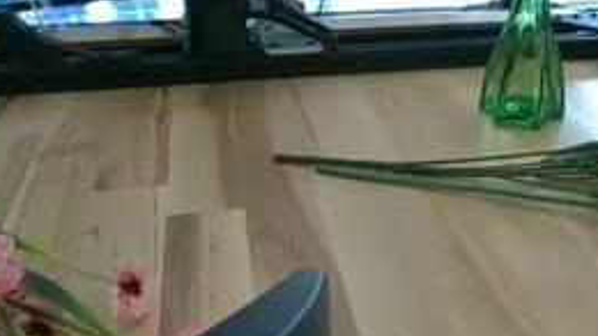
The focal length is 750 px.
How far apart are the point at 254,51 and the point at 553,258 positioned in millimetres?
343

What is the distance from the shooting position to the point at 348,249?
0.403 m

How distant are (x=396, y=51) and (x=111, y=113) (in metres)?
0.243

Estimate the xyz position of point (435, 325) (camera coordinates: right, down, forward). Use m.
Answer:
(0.064, 0.073, 0.340)

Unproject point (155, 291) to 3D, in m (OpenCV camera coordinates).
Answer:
(-0.068, 0.060, 0.379)

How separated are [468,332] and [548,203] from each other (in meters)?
0.137

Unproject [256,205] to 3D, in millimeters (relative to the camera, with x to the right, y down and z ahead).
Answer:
(-23, 22, 450)

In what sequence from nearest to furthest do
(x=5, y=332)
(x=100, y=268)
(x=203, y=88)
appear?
(x=5, y=332) → (x=100, y=268) → (x=203, y=88)

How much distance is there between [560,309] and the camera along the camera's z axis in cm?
34.4

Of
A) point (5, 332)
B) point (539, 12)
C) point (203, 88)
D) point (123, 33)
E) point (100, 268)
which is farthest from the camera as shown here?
point (123, 33)

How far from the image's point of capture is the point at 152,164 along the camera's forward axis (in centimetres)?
50.7

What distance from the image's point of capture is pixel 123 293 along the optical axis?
1.196 feet

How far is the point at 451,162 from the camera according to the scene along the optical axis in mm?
488

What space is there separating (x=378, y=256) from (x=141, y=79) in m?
0.317

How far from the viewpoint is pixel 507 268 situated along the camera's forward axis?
0.378 m

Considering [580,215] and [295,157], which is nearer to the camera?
[580,215]

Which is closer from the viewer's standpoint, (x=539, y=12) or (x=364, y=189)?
(x=364, y=189)

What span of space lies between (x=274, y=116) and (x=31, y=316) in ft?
0.903

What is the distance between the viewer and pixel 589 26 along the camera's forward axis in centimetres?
70.7

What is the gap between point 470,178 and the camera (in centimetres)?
46.7

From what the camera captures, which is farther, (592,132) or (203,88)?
(203,88)

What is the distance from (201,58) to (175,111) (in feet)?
0.225

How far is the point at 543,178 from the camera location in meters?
0.455
